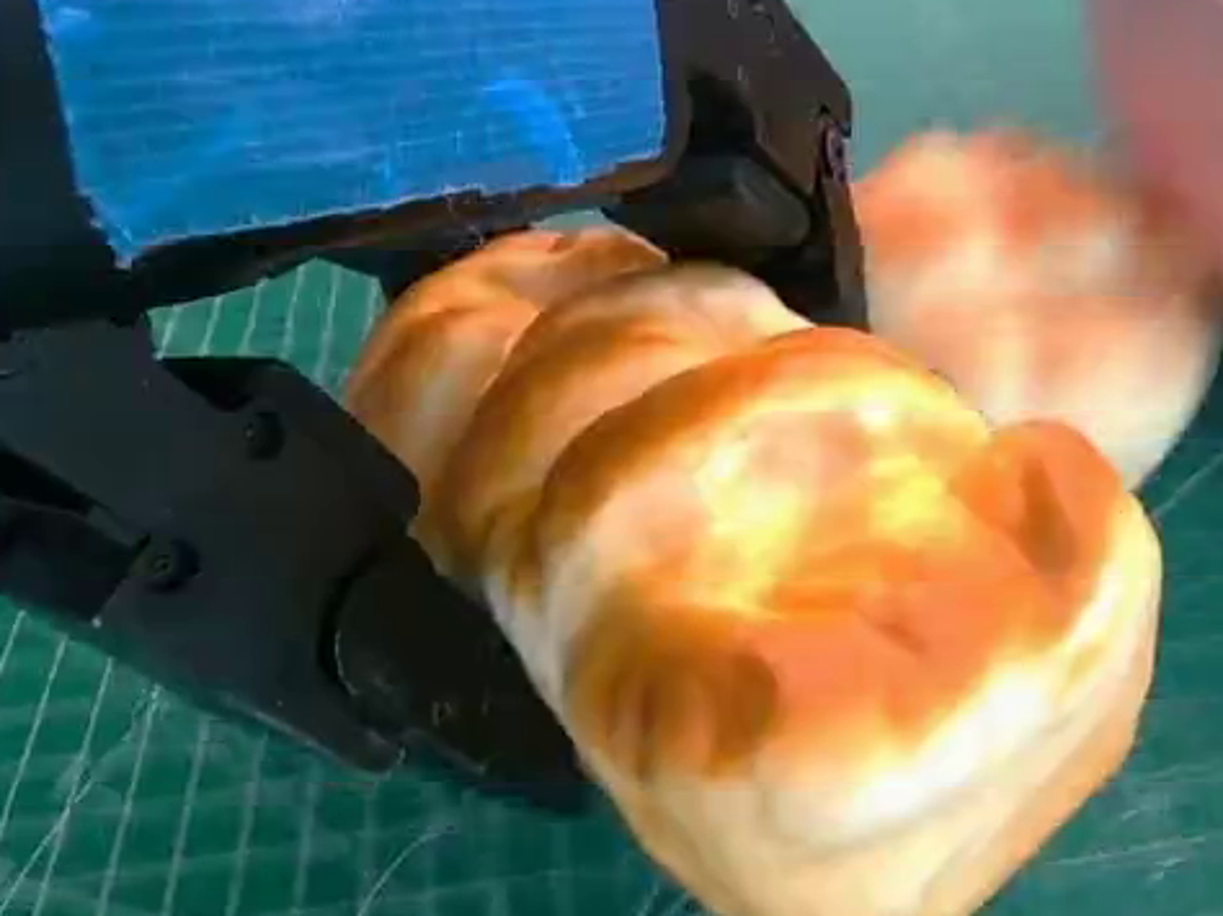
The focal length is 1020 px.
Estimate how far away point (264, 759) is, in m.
0.16
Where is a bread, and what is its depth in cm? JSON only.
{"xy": [1033, 277], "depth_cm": 17.6}
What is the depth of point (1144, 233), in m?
0.18
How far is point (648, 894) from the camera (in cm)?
14.3
